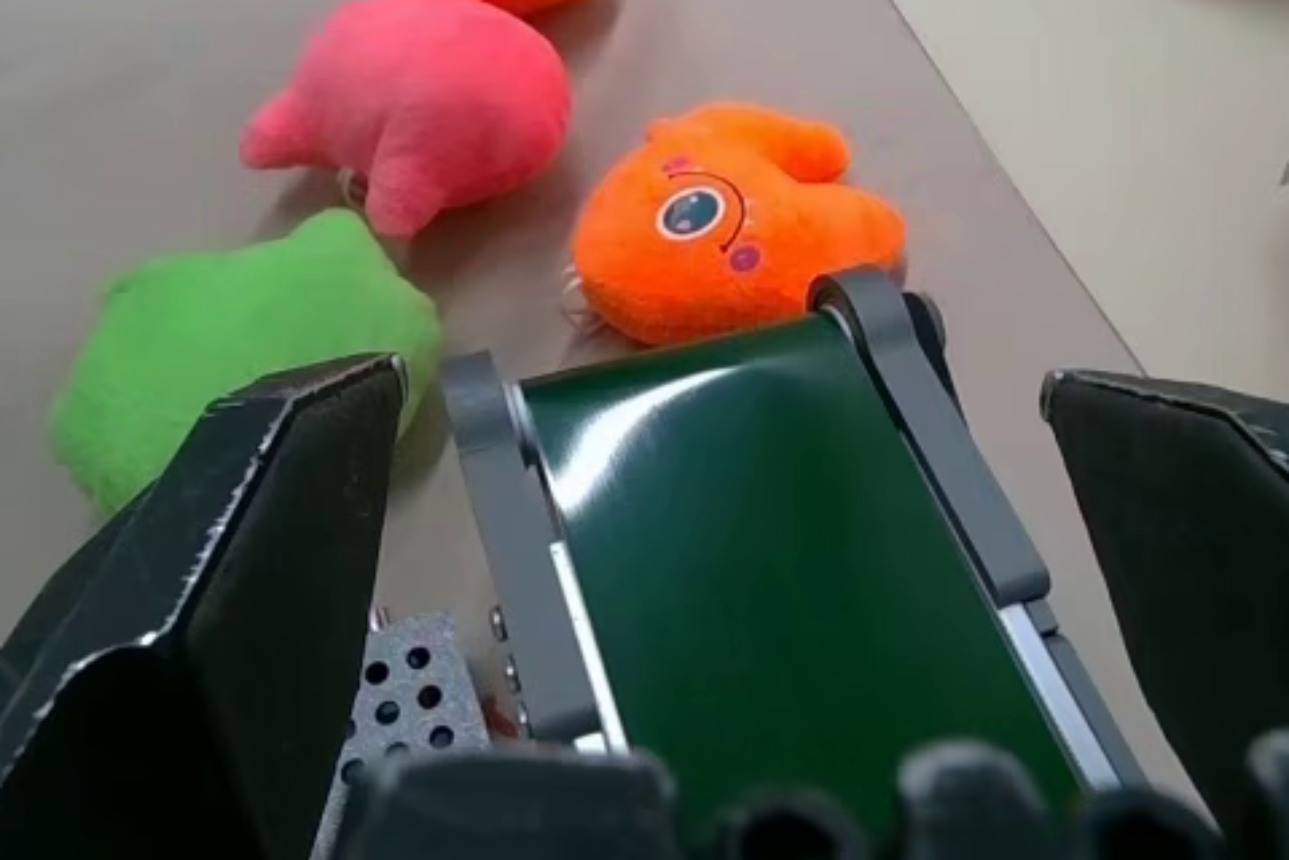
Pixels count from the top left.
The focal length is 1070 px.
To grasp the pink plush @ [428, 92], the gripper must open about 8 cm.
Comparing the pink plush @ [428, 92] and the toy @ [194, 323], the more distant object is the pink plush.
